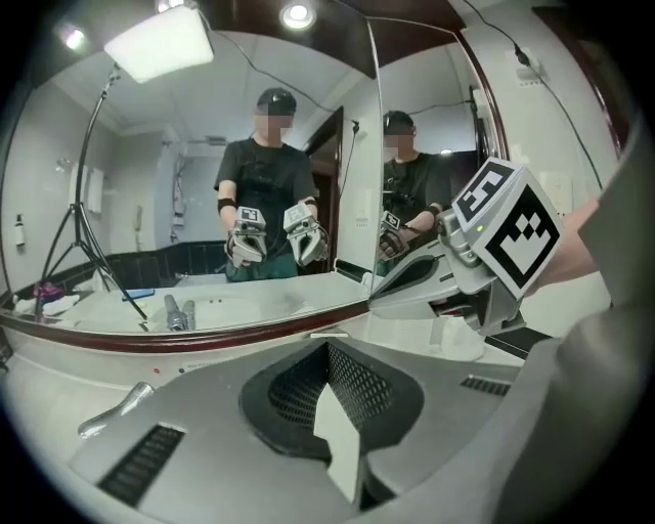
Estimate the distance between the camera and point (190,174). No need to be exact. 150 cm
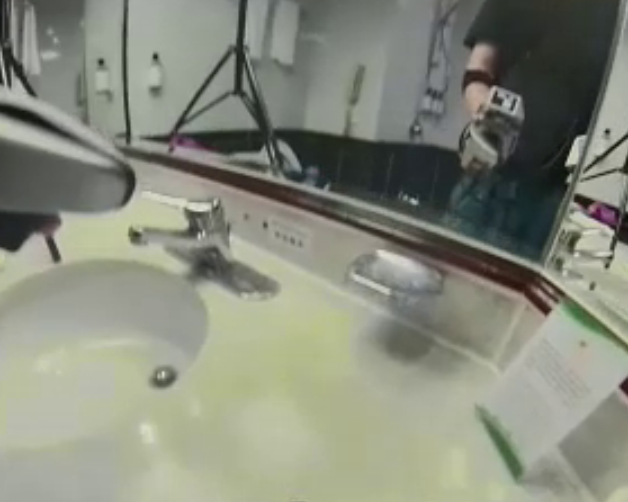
Estimate the distance between the camera and point (570,289). No need to be exact. 26 cm
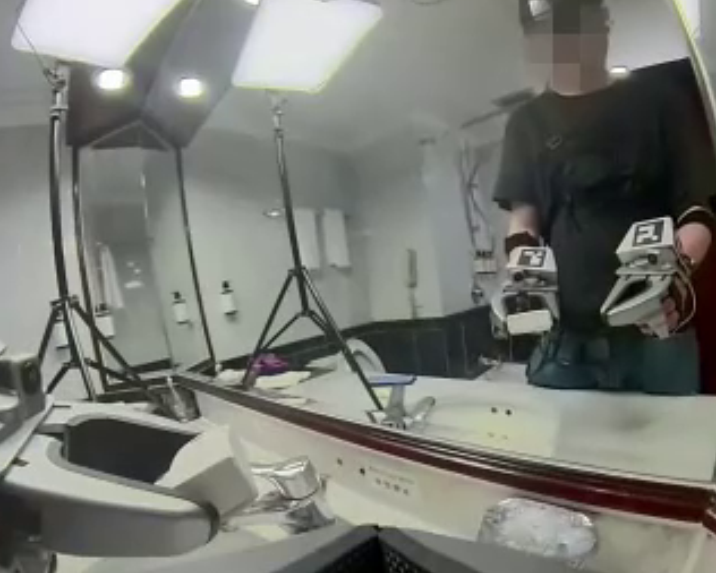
Estimate the distance between the camera and point (438,245). No need to be exact. 210 cm
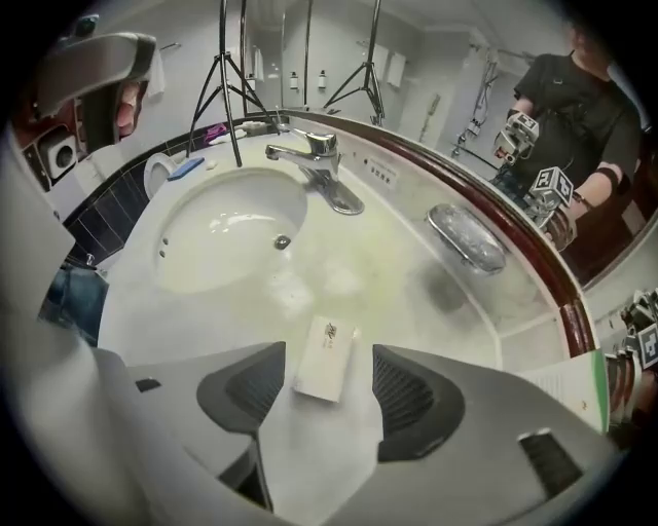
Estimate the distance between the camera and point (413,326). No need to be exact. 17 cm
